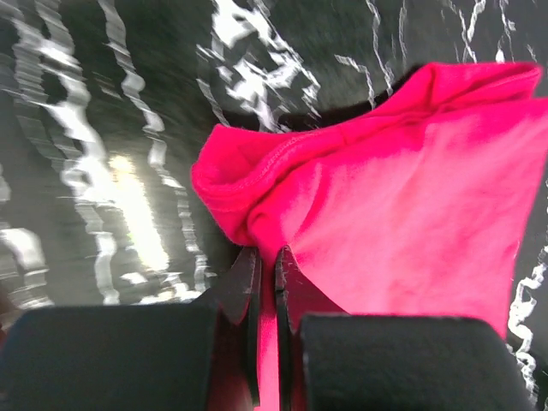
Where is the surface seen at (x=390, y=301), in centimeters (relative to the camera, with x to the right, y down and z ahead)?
(7.9, 6.4, 23.0)

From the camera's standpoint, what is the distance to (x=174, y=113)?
0.18 meters

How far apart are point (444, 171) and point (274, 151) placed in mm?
123

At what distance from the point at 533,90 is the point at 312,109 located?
147mm

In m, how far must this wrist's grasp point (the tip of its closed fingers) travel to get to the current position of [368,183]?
0.07

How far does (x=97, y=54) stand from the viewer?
0.17 m

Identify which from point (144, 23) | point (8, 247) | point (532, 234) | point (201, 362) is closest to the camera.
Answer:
point (201, 362)

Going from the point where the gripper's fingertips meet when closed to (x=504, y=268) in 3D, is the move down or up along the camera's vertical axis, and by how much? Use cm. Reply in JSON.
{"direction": "down", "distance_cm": 2.8}

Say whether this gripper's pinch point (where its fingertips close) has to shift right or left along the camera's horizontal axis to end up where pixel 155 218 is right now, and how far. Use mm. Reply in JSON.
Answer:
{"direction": "left", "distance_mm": 71}

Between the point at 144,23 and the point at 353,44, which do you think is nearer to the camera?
the point at 144,23

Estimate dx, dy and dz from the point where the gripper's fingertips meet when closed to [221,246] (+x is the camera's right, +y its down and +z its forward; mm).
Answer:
(-33, 5, 67)

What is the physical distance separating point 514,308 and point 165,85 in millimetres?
337

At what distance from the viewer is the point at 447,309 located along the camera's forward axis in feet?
0.84

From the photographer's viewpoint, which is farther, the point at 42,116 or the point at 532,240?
the point at 532,240

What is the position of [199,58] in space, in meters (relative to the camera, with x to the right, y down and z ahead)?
(-0.040, -0.080, 0.177)

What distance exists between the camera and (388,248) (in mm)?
213

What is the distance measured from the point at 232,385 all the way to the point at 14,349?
0.03m

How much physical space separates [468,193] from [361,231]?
0.296ft

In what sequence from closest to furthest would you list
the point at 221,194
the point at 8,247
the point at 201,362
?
the point at 201,362, the point at 221,194, the point at 8,247

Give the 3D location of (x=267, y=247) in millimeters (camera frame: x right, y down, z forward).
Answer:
(-3, 15, 130)

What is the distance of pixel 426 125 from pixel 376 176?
46 mm

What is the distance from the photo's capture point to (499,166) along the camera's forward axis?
0.727ft

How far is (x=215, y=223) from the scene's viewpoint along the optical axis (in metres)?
0.21

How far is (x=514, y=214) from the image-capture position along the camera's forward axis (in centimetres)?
24.3

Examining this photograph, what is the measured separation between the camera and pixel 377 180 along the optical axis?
0.17 m

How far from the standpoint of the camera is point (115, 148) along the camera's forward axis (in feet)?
0.60

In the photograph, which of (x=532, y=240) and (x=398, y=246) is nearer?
(x=398, y=246)
